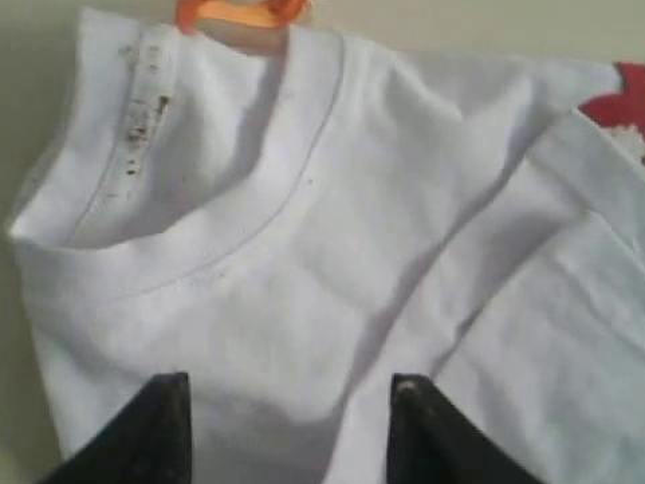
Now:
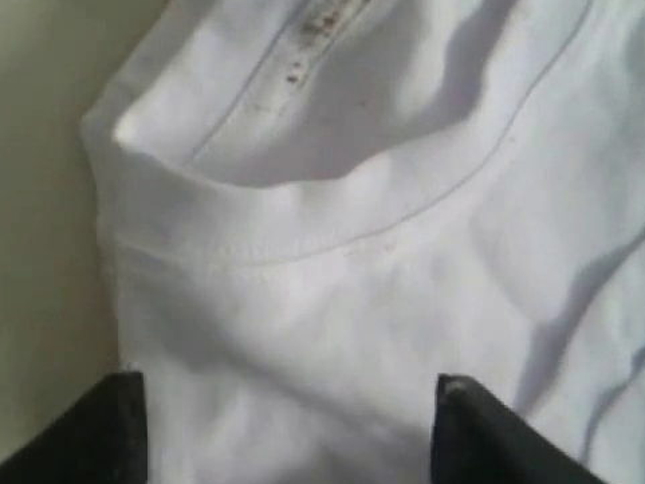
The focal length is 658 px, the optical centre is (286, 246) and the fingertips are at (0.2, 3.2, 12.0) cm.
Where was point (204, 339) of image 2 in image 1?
[94, 358]
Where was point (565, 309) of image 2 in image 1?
[393, 299]
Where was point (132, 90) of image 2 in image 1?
[25, 200]
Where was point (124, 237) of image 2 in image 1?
[27, 299]
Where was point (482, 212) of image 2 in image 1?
[300, 237]
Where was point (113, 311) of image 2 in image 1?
[38, 350]
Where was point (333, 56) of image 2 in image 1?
[156, 151]
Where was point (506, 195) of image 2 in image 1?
[318, 222]
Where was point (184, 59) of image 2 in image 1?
[54, 174]
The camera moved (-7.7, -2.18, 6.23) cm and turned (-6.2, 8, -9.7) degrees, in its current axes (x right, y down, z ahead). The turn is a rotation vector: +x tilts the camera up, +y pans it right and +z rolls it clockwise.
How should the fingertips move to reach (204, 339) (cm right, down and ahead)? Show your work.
Same point in image 1: (94, 358)
Lens distortion: small
Corrected for the turn = (94, 358) rotated by (6.2, -8, 9.7) degrees = (-19, 247)
Shift in x = -19 - 204 = -223 px
Pixels from centre = -19 - 286 = -305 px
Depth = (focal length * move right - pixels from centre * move ahead) / shift = (658 * (-7.7) - (-305) * 6.23) / (-223) = (-5066.6 - (-1900.15)) / (-223) = -3166.45 / (-223) = 14.2 cm
Right of the camera = (x - centre x) * depth / focal length = (204 - 286) * 14.2 / 658 = -1.8 cm
Down from the camera = (y - centre y) * depth / focal length = (339 - 246) * 14.2 / 658 = 2.0 cm
Offset = (right, down, depth) - fingertips = (-1.8, 2.0, 14.2) - (0.2, 3.2, 12.0) = (-2.0, -1.2, 2.2) cm
Is that point where the fingertips would close? no
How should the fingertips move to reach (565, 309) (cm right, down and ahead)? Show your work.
Same point in image 1: (393, 299)
Lens distortion: small
Corrected for the turn = (393, 299) rotated by (6.2, -8, 9.7) degrees = (296, 237)
Shift in x = 296 - 565 = -269 px
Pixels from centre = 296 - 286 = 10 px
Depth = (focal length * move right - pixels from centre * move ahead) / shift = (658 * (-7.7) - 10 * 6.23) / (-269) = (-5066.6 - 62.3) / (-269) = -5128.9 / (-269) = 19.1 cm
Right of the camera = (x - centre x) * depth / focal length = (565 - 286) * 19.1 / 658 = 8.1 cm
Down from the camera = (y - centre y) * depth / focal length = (309 - 246) * 19.1 / 658 = 1.8 cm
Offset = (right, down, depth) - fingertips = (8.1, 1.8, 19.1) - (0.2, 3.2, 12.0) = (7.9, -1.4, 7.1) cm
Is that point where the fingertips would close? no
